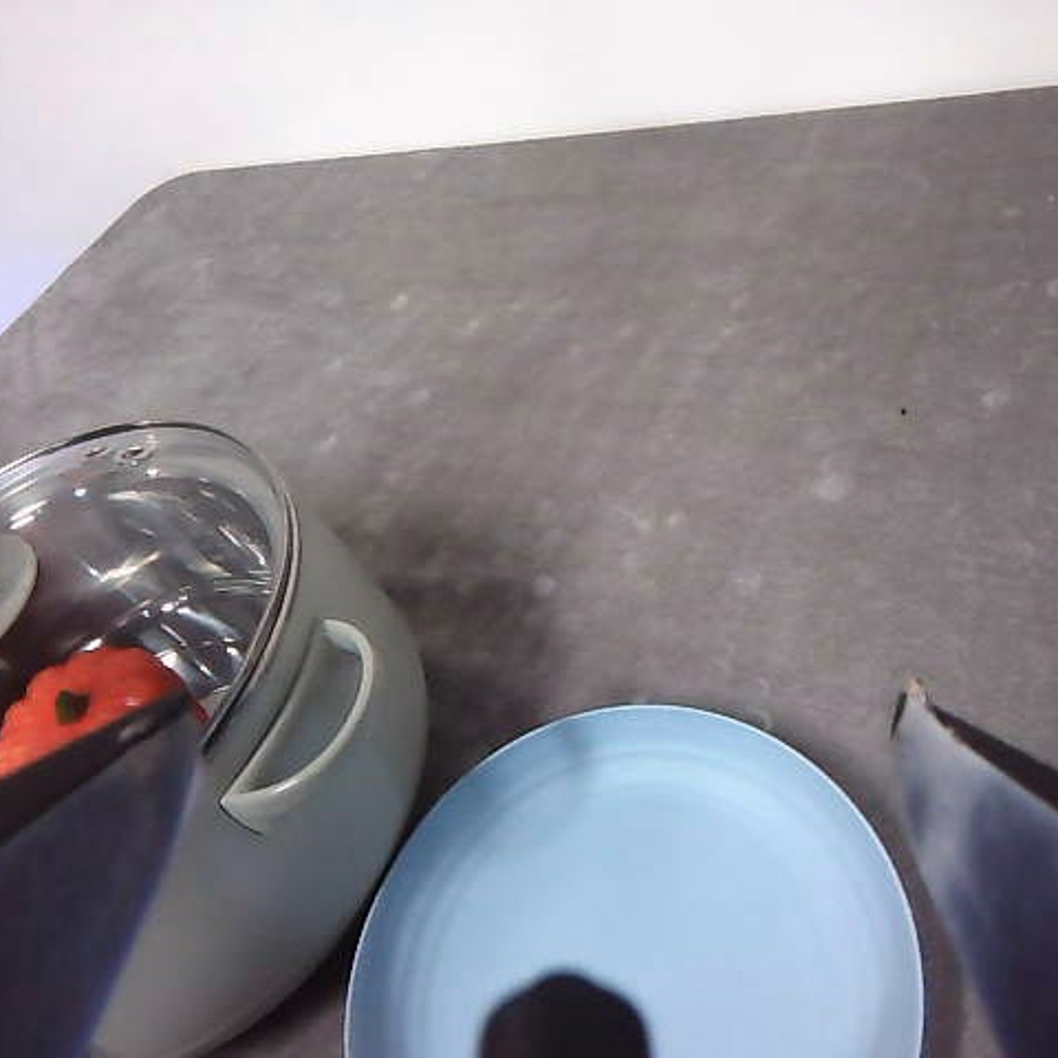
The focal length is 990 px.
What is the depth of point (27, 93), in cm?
103.1
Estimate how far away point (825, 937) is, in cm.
34.4
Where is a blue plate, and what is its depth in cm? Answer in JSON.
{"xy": [660, 854], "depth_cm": 38.5}
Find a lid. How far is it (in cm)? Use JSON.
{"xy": [146, 534], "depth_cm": 46.3}
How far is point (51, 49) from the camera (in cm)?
96.9
